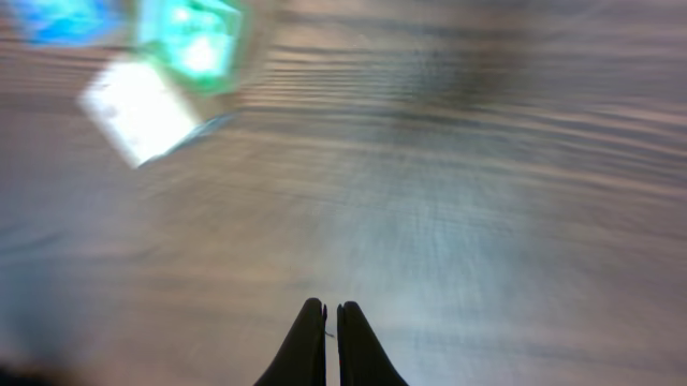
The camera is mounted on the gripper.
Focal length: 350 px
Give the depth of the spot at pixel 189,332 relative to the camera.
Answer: 0.23 metres.
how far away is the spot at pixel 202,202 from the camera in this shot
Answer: 0.18 metres.
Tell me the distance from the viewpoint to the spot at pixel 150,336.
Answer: 0.25 metres.
